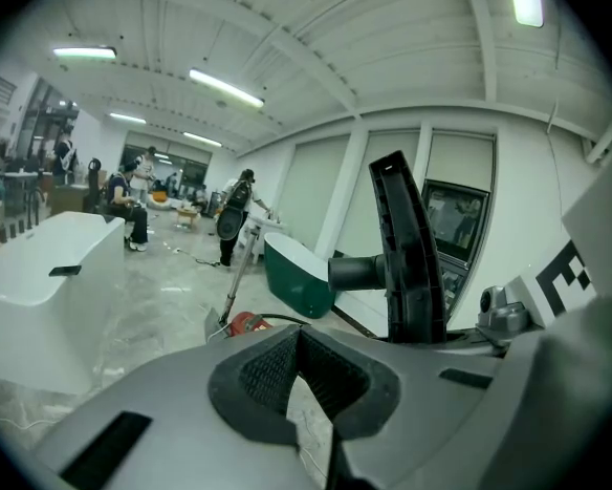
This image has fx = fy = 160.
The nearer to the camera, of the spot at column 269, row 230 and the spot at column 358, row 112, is the spot at column 358, row 112.
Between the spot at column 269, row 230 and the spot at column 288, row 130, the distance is 2.27 m.
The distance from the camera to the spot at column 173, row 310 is 1.03 m.
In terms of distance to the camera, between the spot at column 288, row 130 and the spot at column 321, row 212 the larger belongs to the spot at column 288, row 130.
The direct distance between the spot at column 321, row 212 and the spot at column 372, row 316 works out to 1.70 m.
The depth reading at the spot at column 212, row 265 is 2.04 m.
